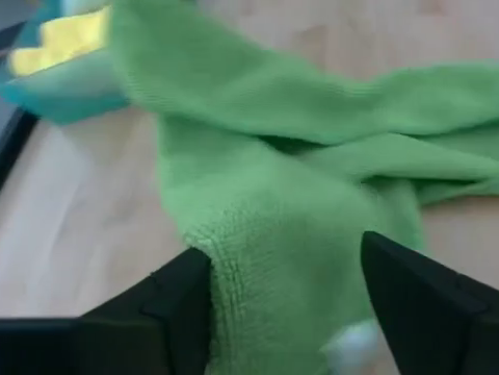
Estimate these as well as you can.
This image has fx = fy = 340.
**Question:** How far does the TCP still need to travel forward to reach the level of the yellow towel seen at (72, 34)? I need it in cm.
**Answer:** 31.3

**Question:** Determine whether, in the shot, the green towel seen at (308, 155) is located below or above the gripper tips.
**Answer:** above

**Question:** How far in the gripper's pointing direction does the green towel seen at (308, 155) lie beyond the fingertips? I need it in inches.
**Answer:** 4.2

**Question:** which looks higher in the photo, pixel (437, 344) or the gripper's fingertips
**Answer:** the gripper's fingertips

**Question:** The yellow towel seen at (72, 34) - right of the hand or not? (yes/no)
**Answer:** no

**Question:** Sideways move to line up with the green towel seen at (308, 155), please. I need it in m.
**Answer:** 0.017 right

